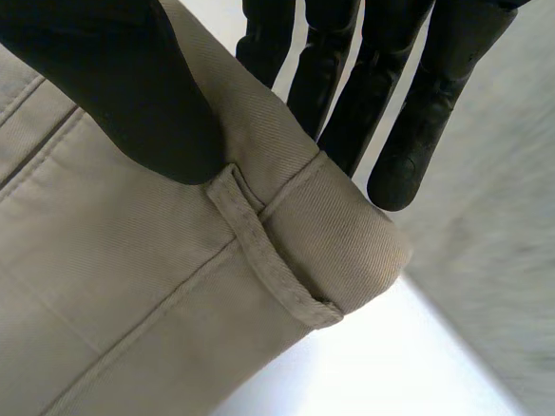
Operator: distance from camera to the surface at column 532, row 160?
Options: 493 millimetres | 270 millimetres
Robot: 493 millimetres
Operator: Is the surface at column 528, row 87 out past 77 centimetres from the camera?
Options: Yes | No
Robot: No
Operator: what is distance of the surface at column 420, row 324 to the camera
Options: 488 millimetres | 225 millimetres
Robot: 488 millimetres
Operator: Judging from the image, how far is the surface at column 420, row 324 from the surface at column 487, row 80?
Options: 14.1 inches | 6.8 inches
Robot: 14.1 inches
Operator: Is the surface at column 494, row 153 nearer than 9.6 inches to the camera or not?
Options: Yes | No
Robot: No
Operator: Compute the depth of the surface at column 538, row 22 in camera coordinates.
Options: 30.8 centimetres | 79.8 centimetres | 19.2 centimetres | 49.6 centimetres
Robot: 49.6 centimetres
